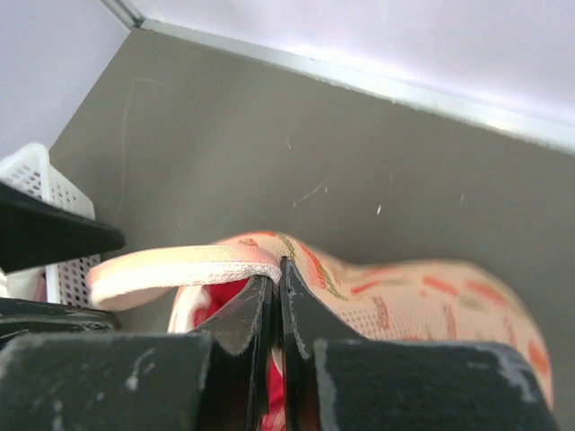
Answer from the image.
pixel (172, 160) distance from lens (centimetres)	48.6
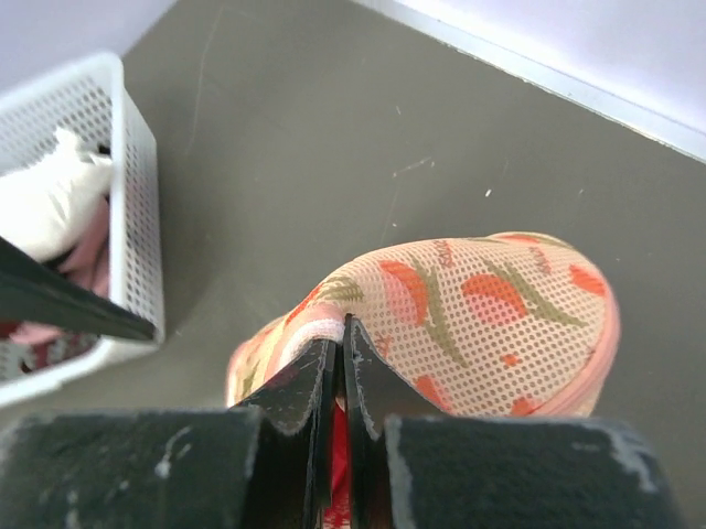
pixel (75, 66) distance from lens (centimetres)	46.6
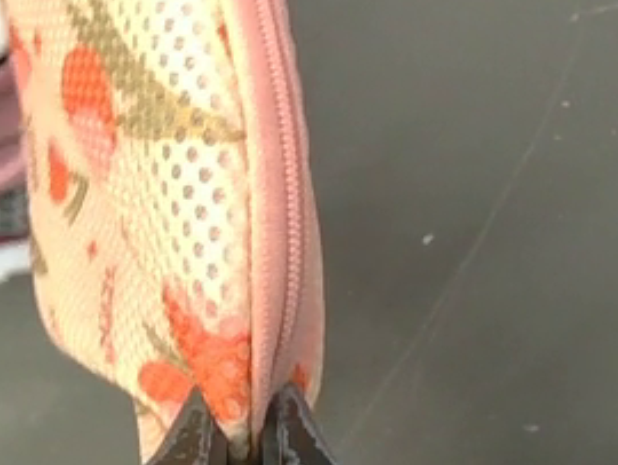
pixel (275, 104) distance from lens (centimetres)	12.4
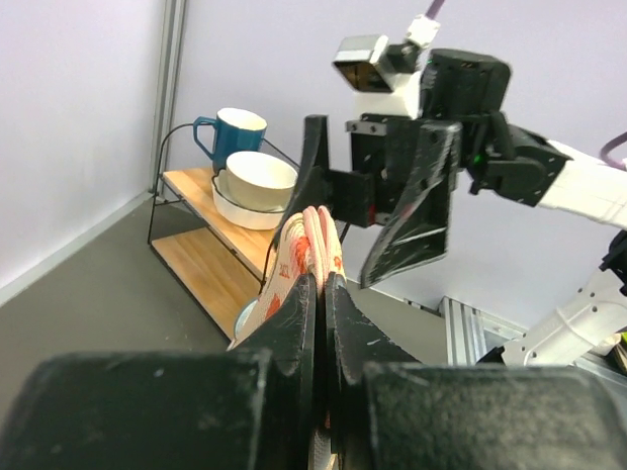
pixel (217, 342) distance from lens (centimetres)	64.0
